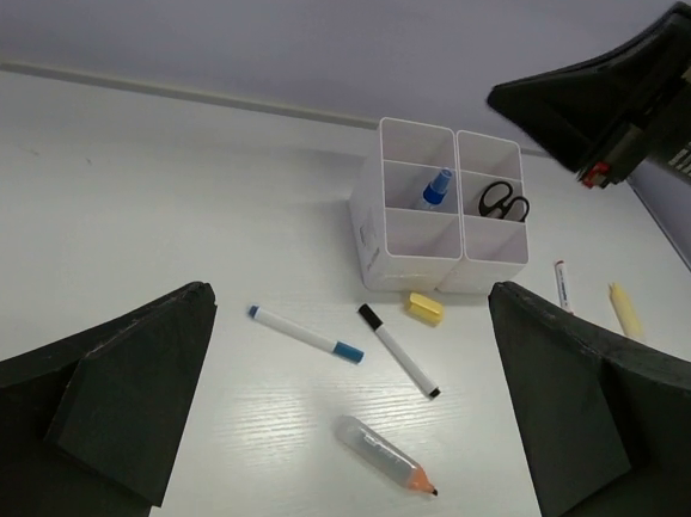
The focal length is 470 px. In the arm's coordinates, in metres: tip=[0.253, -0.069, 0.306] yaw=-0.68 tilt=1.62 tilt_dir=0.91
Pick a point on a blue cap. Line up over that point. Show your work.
Blue cap: at (439, 185)
Spot straight below the gripper: (236, 502)
Error right in the picture ≈ 0.149 m
Error up in the picture ≈ 0.294 m
Picture right, in the arm's axes = (cos(yaw), sin(yaw)) = (cos(-0.68), sin(-0.68)) = (0.778, -0.629)
Picture up, in the arm's axes = (-sin(yaw), cos(yaw)) = (0.629, 0.778)
Move = error right · picture right + error up · picture up = 0.149 · (0.778, -0.629) + 0.294 · (0.629, 0.778) = (0.301, 0.135) m
Goal = tip + move = (0.253, -0.069) + (0.301, 0.135) = (0.554, 0.066) m
Length of the move = √(0.301² + 0.135²) = 0.330 m
Lined up before the move (within 0.02 m)? 0.330 ≥ 0.02, so no
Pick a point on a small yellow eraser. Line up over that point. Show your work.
Small yellow eraser: at (422, 307)
Spot straight below the gripper: (236, 502)
Error right in the picture ≈ 0.168 m
Error up in the picture ≈ 0.206 m
Picture right, in the arm's axes = (cos(yaw), sin(yaw)) = (cos(-0.68), sin(-0.68)) = (0.778, -0.629)
Picture up, in the arm's axes = (-sin(yaw), cos(yaw)) = (0.629, 0.778)
Move = error right · picture right + error up · picture up = 0.168 · (0.778, -0.629) + 0.206 · (0.629, 0.778) = (0.260, 0.055) m
Goal = tip + move = (0.253, -0.069) + (0.260, 0.055) = (0.513, -0.014) m
Length of the move = √(0.260² + 0.055²) = 0.266 m
Lined up before the move (within 0.02 m)? 0.266 ≥ 0.02, so no
